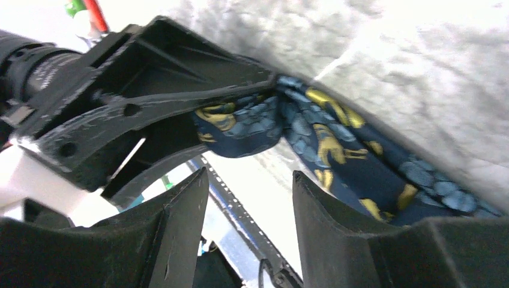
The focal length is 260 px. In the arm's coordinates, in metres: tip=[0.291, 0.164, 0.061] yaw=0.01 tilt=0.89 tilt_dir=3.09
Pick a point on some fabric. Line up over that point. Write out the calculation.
Fabric: pixel (375, 176)
Where the gripper would land: (299, 143)
Gap right in the image ≈ 0.049 m
Gap up in the image ≈ 0.016 m (as if seen from straight overhead; perspective puts the point's pixel below the landing spot)
Image right, in the arm's axes = (cos(yaw), sin(yaw)) = (cos(0.01), sin(0.01)) = (1.000, 0.010)
Image up, in the arm's axes = (-sin(yaw), cos(yaw)) = (-0.010, 1.000)
Move = gap right · image right + gap up · image up = 0.049 · (1.000, 0.010) + 0.016 · (-0.010, 1.000) = (0.049, 0.016) m
New position = tip + move = (0.291, 0.164) + (0.049, 0.016) = (0.340, 0.180) m
Length of the move = √(0.049² + 0.016²) = 0.052 m
Already lined up (within 0.02 m)? 0.052 ≥ 0.02, so no
